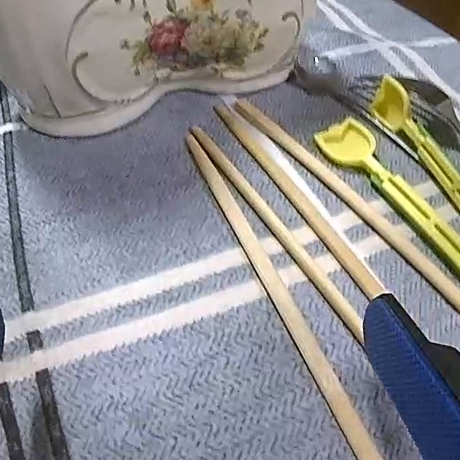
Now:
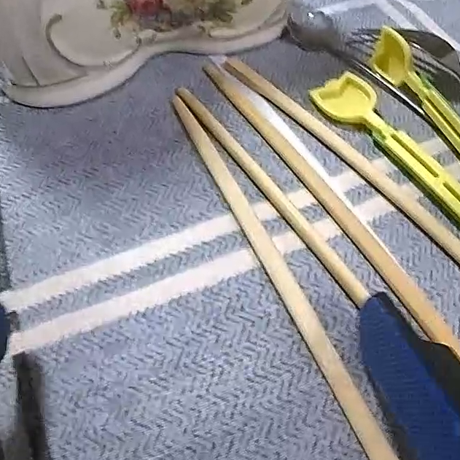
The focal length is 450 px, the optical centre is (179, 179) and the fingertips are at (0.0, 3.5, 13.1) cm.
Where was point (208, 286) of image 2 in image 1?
[219, 313]
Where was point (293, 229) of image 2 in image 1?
[296, 263]
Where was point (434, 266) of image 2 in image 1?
[423, 299]
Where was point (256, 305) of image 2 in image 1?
[262, 331]
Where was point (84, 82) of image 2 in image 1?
[103, 116]
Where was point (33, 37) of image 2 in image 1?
[59, 72]
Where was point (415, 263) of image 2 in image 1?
[406, 296]
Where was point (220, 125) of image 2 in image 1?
[230, 163]
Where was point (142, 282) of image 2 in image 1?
[158, 308]
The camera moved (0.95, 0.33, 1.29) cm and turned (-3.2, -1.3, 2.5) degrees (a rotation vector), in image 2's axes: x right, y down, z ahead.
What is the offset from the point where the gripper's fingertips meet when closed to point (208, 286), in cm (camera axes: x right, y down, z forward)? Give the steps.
Same point in image 1: (219, 313)
Lens distortion: small
Without the rotation = (219, 313) rotated by (3.2, 1.3, -2.5) degrees = (234, 284)
Parallax in x = 234 − 208 = 26 px
Pixels from centre = 234 − 179 = 55 px
Depth = (focal length × move right − pixels from centre × move ahead) / parallax = (450 × 0.95 − 55 × 1.29) / 26 = (427.5 − 70.95) / 26 = 356.55 / 26 = 13.7 cm
Right of the camera = (x − centre x) × depth / focal length = (208 − 179) × 13.7 / 450 = 0.9 cm
Down from the camera = (y − centre y) × depth / focal length = (286 − 179) × 13.7 / 450 = 3.3 cm
Offset = (right, down, depth) − fingertips = (0.9, 3.3, 13.7) − (0.0, 3.5, 13.1) = (0.9, -0.2, 0.6) cm
Is that point where the fingertips would close? maybe
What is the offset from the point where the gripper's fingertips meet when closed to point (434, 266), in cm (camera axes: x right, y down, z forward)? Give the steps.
Same point in image 1: (423, 299)
Lens distortion: too large to triangulate
Depth ≈ 12.5 cm
Right of the camera ≈ 8.2 cm
Down from the camera ≈ 2.8 cm
Offset = (right, down, depth) − fingertips = (8.2, 2.8, 12.5) − (0.0, 3.5, 13.1) = (8.2, -0.7, -0.6) cm
Is that point where the fingertips would close? no
